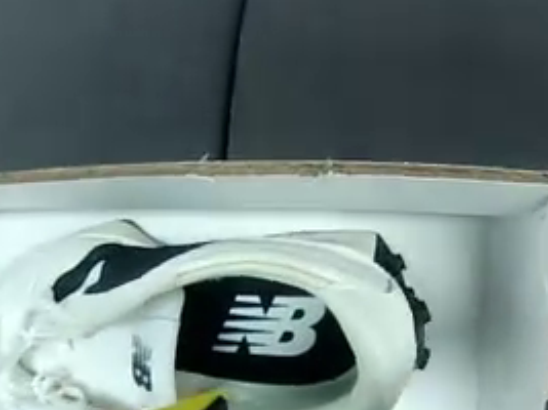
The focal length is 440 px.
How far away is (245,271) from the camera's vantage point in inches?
6.55

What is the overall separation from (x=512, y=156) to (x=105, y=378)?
245mm

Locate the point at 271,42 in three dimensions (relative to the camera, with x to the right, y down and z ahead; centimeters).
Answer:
(-0.5, -10.3, 26.3)

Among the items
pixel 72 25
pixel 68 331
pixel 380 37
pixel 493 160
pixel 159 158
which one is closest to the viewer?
pixel 68 331

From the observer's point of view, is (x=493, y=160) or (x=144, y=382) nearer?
(x=144, y=382)

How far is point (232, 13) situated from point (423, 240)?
0.630ft

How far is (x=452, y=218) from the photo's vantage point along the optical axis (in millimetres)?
226

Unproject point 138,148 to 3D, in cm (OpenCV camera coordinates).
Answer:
(-9.1, -3.8, 27.6)

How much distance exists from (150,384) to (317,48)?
0.679 feet

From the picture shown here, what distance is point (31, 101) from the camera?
30.4cm

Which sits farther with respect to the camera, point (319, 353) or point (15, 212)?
point (15, 212)

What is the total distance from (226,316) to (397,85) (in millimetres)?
162

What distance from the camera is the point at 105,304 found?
0.176 m

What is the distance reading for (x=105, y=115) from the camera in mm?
284

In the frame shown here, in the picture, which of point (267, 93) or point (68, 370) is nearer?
point (68, 370)

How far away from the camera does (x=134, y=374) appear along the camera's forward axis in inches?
6.54

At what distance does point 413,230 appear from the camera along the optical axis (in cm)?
23.0

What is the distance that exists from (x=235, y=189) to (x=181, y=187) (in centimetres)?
2.3

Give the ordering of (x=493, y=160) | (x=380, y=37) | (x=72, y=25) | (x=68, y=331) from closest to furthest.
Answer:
(x=68, y=331), (x=493, y=160), (x=380, y=37), (x=72, y=25)

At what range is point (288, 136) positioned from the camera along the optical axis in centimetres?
25.5

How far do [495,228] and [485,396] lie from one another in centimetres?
9.5

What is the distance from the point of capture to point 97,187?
0.609ft

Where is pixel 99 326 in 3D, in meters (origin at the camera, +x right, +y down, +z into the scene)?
(-0.080, 0.051, 0.178)
